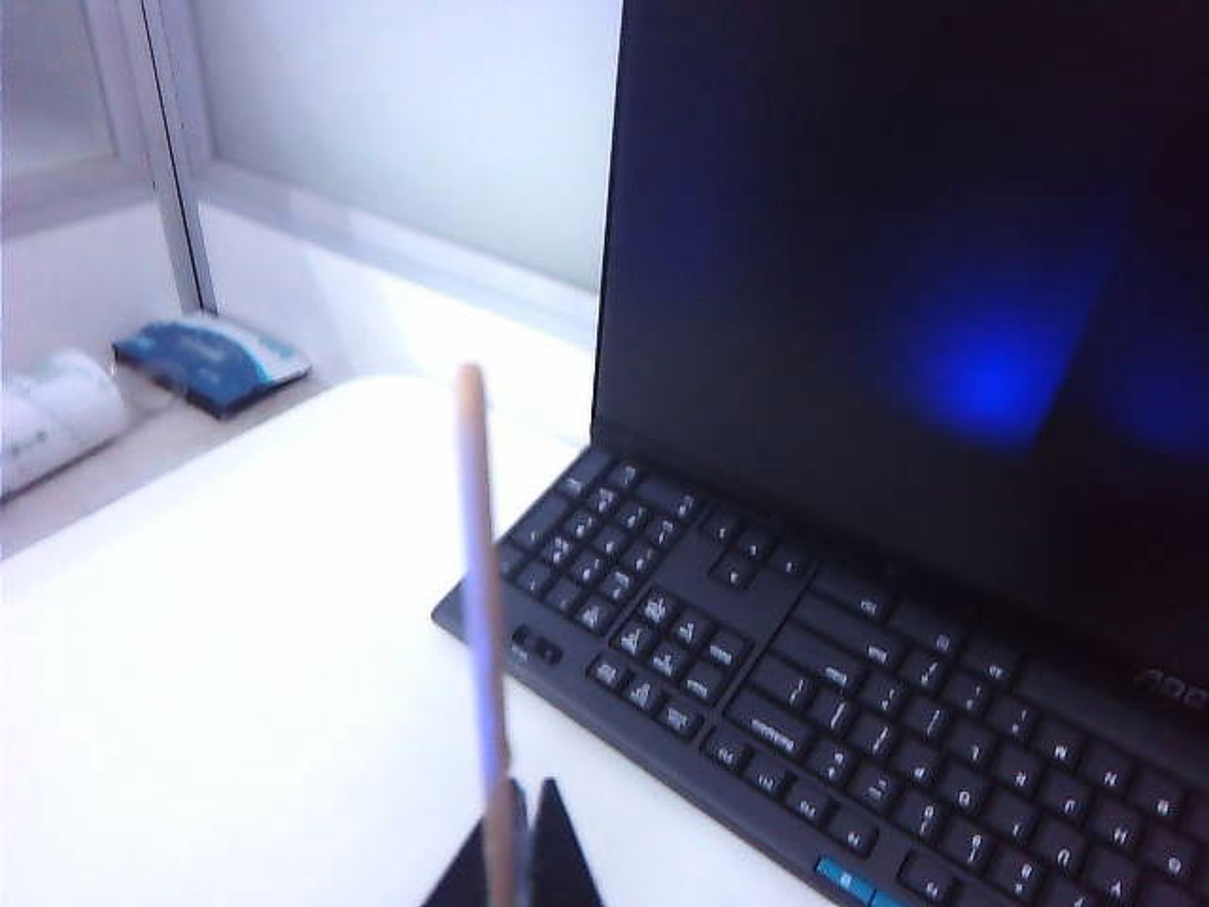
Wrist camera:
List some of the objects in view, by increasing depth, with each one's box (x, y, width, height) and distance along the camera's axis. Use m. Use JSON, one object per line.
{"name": "black computer monitor", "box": [593, 0, 616, 688], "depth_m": 0.323}
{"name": "black keyboard", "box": [499, 448, 710, 459], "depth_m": 0.363}
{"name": "white plastic roll", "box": [0, 350, 127, 147], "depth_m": 0.572}
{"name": "blue plastic packet", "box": [113, 312, 197, 107], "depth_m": 0.689}

